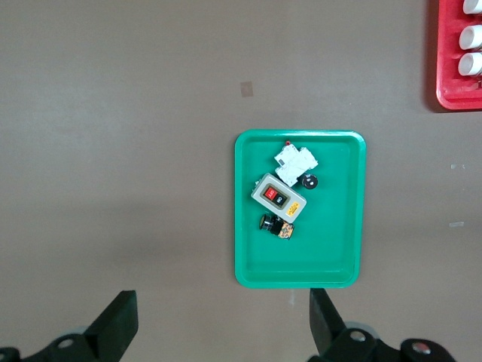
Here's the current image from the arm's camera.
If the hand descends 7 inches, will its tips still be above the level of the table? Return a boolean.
true
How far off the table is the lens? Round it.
around 24 inches
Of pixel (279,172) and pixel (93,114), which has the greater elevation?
pixel (279,172)
